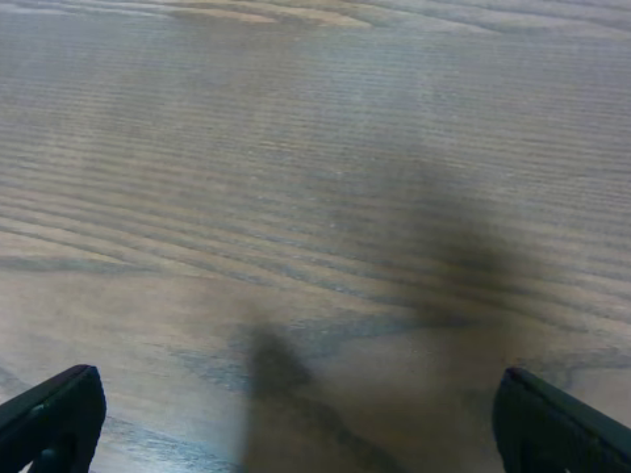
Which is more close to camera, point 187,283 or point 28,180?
point 187,283
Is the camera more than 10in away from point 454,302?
no
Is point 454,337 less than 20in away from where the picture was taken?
yes
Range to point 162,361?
approximately 7.1in
